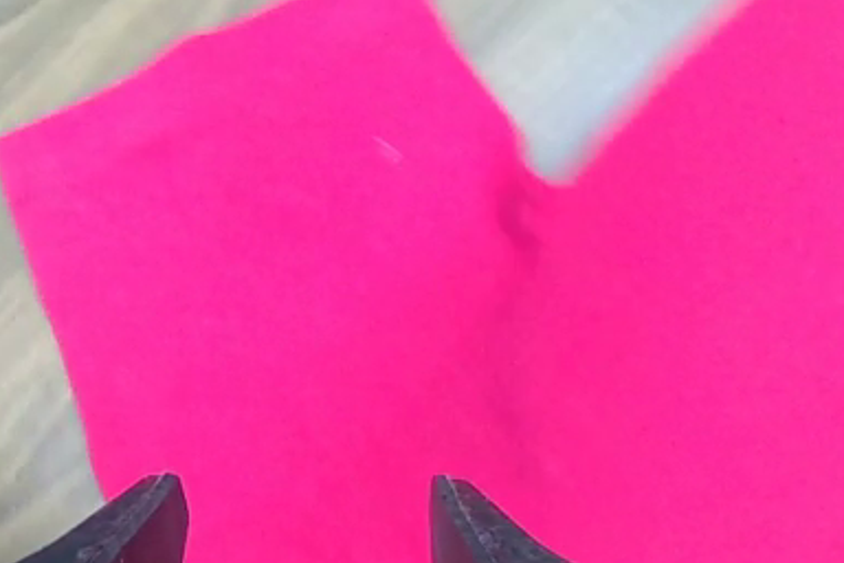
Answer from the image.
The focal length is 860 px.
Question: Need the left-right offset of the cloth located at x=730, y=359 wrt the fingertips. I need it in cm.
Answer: 14.0cm right

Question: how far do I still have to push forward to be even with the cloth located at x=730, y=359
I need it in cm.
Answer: 11.2cm

